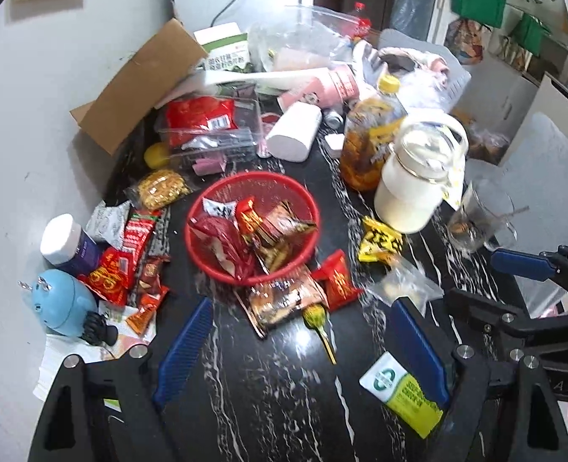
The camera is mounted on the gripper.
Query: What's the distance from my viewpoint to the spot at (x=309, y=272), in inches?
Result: 13.4 in
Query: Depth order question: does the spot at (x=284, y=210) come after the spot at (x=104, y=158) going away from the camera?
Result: no
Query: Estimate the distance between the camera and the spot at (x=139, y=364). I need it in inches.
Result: 2.7 in
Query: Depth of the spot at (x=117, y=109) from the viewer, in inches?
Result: 12.5 in
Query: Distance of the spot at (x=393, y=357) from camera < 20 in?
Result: yes
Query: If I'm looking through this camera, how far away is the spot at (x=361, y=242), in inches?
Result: 15.1 in
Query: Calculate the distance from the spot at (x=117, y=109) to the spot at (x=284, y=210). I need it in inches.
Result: 12.4 in
